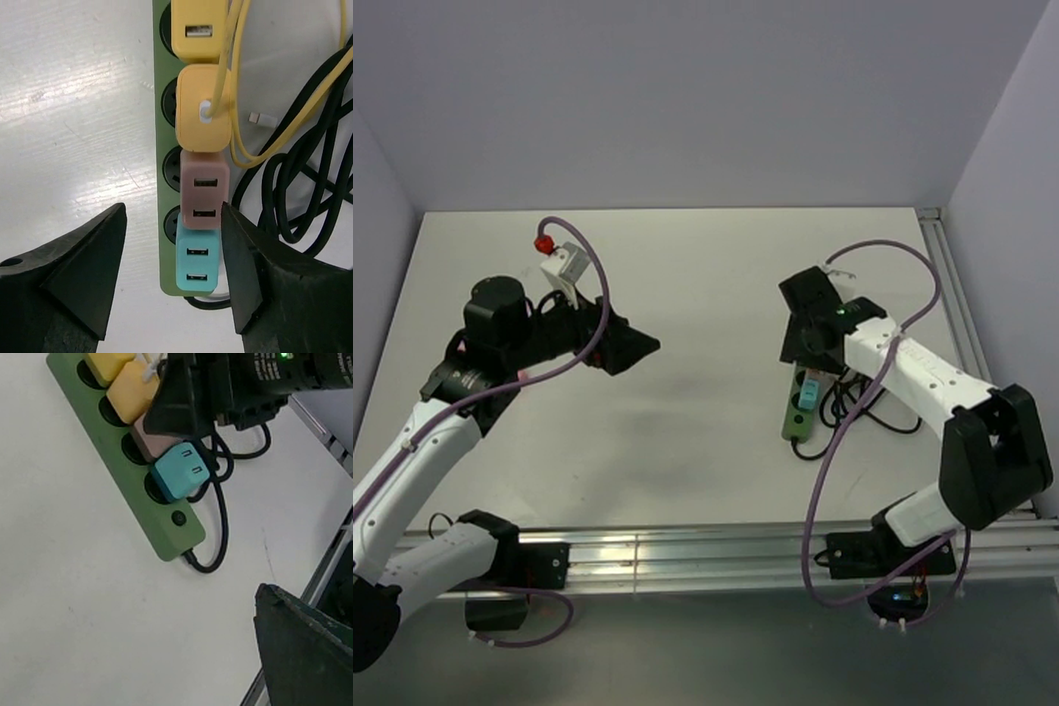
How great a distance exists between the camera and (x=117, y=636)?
0.44 m

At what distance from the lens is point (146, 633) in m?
0.46

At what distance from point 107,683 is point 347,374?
0.972ft

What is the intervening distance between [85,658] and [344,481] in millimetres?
480

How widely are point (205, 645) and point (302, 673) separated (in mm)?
387

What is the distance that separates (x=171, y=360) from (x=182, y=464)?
0.376 feet

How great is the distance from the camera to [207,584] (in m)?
0.52

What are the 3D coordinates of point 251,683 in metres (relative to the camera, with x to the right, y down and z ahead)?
(0.074, 0.153, 0.505)

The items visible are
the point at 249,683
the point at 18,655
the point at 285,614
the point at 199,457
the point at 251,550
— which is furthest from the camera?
the point at 251,550

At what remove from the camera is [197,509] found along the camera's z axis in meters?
0.55

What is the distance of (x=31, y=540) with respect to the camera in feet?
1.41

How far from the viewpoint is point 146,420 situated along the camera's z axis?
1.389 ft

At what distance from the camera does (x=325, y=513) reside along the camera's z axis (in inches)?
26.77

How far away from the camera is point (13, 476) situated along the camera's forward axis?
0.44 metres

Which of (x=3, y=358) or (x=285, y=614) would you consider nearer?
(x=285, y=614)

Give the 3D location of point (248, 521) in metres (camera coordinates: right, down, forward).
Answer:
(0.083, -0.010, 0.592)

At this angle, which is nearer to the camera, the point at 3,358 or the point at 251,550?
the point at 3,358

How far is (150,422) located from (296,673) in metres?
0.33

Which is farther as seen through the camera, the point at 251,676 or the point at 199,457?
the point at 251,676

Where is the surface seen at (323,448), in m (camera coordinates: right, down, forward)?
(0.208, -0.116, 0.737)

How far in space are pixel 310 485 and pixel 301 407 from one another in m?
0.15

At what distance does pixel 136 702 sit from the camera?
0.43 metres

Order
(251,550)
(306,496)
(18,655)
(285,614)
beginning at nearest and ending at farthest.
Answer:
(285,614) → (18,655) → (251,550) → (306,496)
